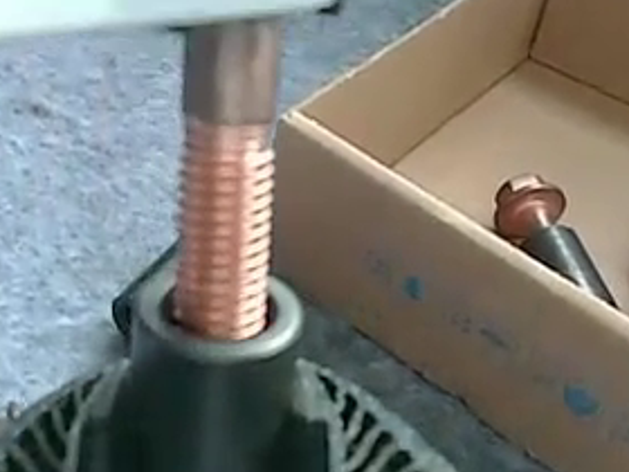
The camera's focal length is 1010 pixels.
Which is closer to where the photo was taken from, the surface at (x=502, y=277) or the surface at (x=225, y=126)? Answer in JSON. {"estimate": "surface at (x=225, y=126)"}
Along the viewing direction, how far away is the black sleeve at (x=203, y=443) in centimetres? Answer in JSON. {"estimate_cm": 10.5}
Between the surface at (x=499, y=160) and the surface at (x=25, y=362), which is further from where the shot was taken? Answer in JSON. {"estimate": "surface at (x=499, y=160)"}
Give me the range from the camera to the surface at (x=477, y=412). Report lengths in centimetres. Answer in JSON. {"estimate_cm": 25.0}
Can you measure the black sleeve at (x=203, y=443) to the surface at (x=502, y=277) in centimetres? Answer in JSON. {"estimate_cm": 12.5}
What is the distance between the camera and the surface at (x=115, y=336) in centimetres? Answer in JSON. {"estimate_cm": 25.7}
